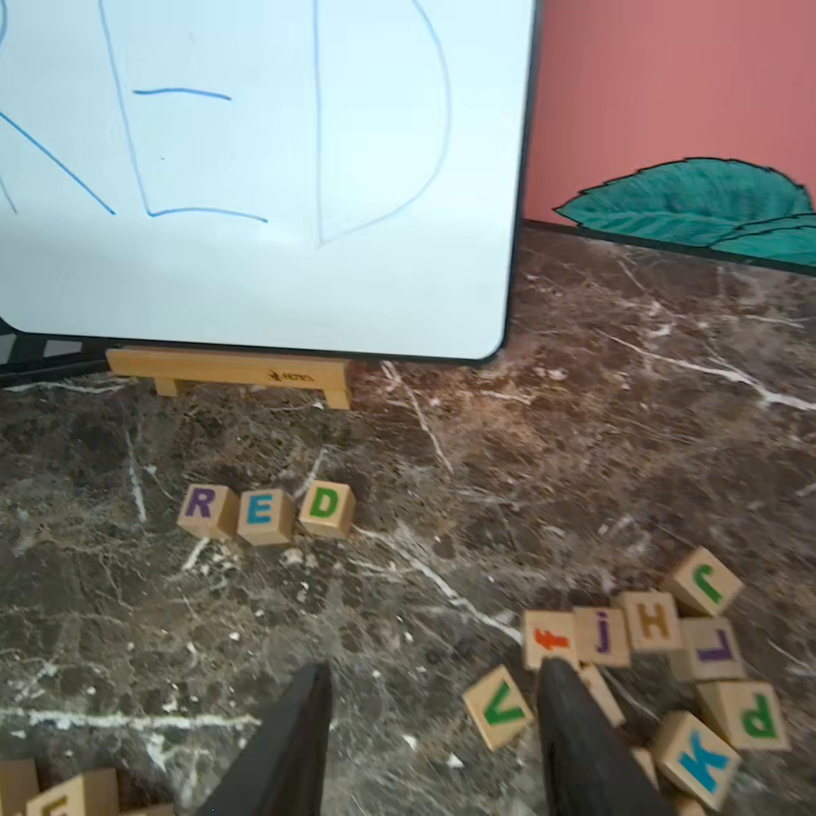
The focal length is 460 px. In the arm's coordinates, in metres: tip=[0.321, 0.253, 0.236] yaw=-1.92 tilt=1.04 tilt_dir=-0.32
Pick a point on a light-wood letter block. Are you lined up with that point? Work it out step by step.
Light-wood letter block: at (495, 701)
Spot straight below the gripper: (448, 718)
Gap right in the picture ≈ 0.027 m
Gap up in the picture ≈ 0.008 m
Picture right, in the arm's axes = (cos(yaw), sin(yaw)) = (cos(-1.92), sin(-1.92)) = (-0.342, -0.940)
Picture up, in the arm's axes = (-sin(yaw), cos(yaw)) = (0.940, -0.342)
Move = gap right × picture right + gap up × picture up = 0.027 × (-0.342, -0.940) + 0.008 × (0.940, -0.342) = (-0.002, -0.028) m
Goal = tip + move = (0.321, 0.253) + (-0.002, -0.028) = (0.319, 0.225) m
Distance to move = √((-0.002)² + (-0.028)²) = 0.028 m
Lined up (within 0.02 m)? 0.028 ≥ 0.02, so no
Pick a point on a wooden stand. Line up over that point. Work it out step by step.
Wooden stand: at (173, 366)
Spot straight below the gripper: (448, 718)
Gap right in the picture ≈ -0.209 m
Gap up in the picture ≈ 0.214 m
Picture right, in the arm's axes = (cos(yaw), sin(yaw)) = (cos(-1.92), sin(-1.92)) = (-0.342, -0.940)
Picture up, in the arm's axes = (-sin(yaw), cos(yaw)) = (0.940, -0.342)
Move = gap right × picture right + gap up × picture up = -0.209 × (-0.342, -0.940) + 0.214 × (0.940, -0.342) = (0.273, 0.123) m
Goal = tip + move = (0.321, 0.253) + (0.273, 0.123) = (0.594, 0.376) m
Distance to move = √(0.273² + 0.123²) = 0.299 m
Lined up before the move (within 0.02 m)? 0.299 ≥ 0.02, so no
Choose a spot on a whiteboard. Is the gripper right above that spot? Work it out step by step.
Whiteboard: at (205, 171)
Spot straight below the gripper: (448, 718)
Gap right in the picture ≈ -0.151 m
Gap up in the picture ≈ 0.278 m
Picture right, in the arm's axes = (cos(yaw), sin(yaw)) = (cos(-1.92), sin(-1.92)) = (-0.342, -0.940)
Picture up, in the arm's axes = (-sin(yaw), cos(yaw)) = (0.940, -0.342)
Move = gap right × picture right + gap up × picture up = -0.151 × (-0.342, -0.940) + 0.278 × (0.940, -0.342) = (0.313, 0.047) m
Goal = tip + move = (0.321, 0.253) + (0.313, 0.047) = (0.634, 0.300) m
Distance to move = √(0.313² + 0.047²) = 0.317 m
Lined up (within 0.02 m)? 0.317 ≥ 0.02, so no
